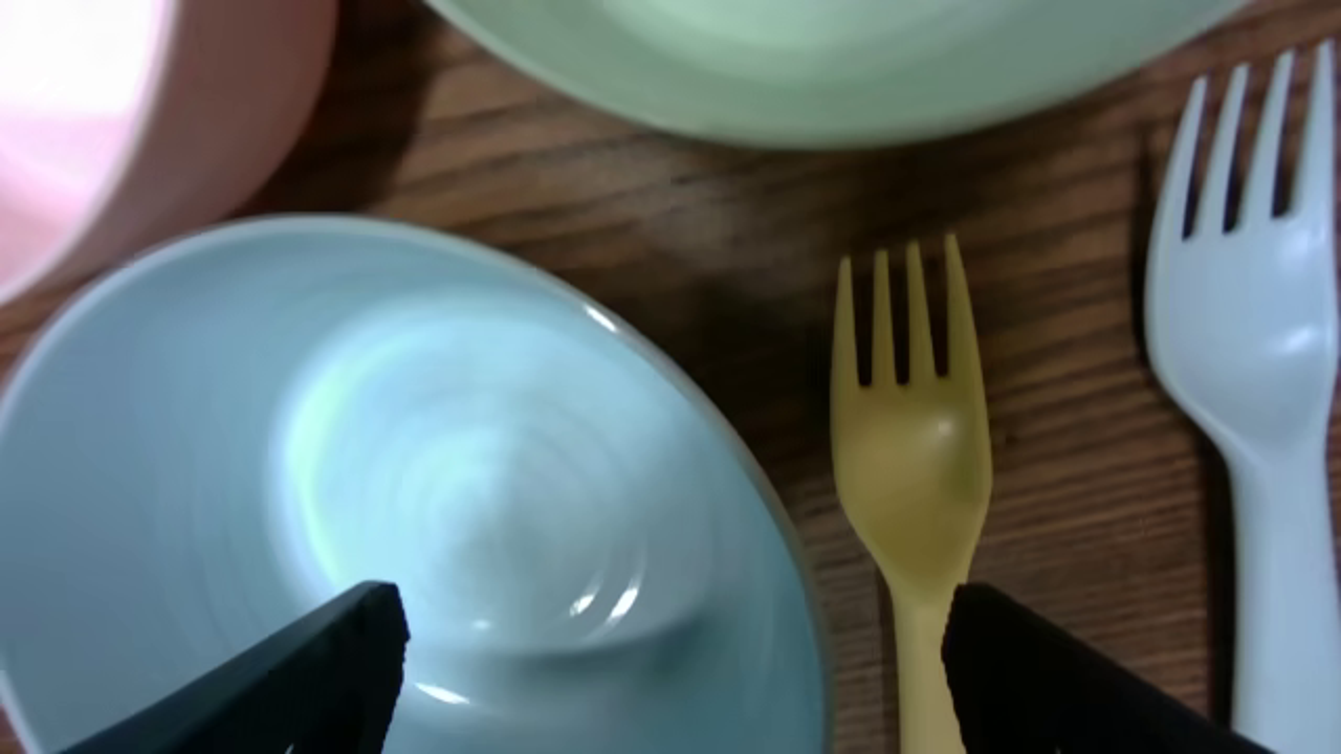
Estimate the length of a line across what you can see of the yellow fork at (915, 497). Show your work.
True size ≈ 2.4 cm
Endpoints: (842, 506), (990, 489)
Size in pixels = √((990 − 842)² + (506 − 489)²) = 149 px
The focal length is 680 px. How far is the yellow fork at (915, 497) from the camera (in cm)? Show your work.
Depth = focal length × true size ÷ size in pixels = 680 × 2.4 ÷ 149 = 11.0 cm
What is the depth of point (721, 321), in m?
0.12
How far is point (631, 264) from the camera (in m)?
0.12
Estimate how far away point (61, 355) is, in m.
0.09
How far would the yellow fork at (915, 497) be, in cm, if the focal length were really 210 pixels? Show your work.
Depth = focal length × true size ÷ size in pixels = 210 × 2.4 ÷ 149 = 3.4 cm
